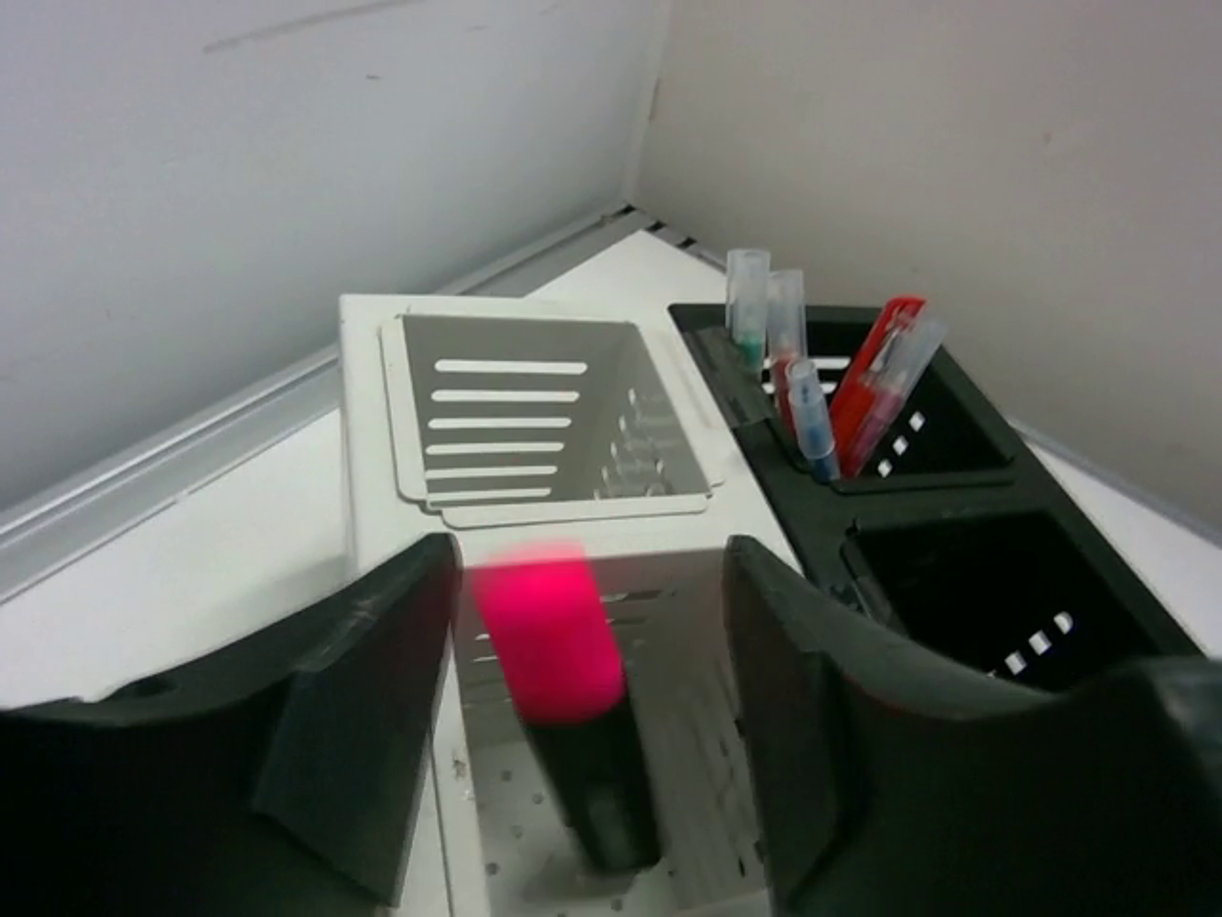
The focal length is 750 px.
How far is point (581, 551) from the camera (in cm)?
17.2
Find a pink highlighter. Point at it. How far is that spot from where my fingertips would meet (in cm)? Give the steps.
Where the fingertips would meet: pixel (586, 550), depth ≈ 14.9 cm
Pink highlighter: pixel (537, 600), depth ≈ 16.1 cm
Ahead = object depth - fingertip depth = 16.1 - 14.9 = 1.2 cm
Right of the fingertips ≈ -1.1 cm
Down from the fingertips ≈ 1.2 cm
Total distance = √(ahead² + right² + down²) = √(1.2² + (-1.1)² + 1.2²) = 2.0 cm
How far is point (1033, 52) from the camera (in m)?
0.447
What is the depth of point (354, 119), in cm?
36.8
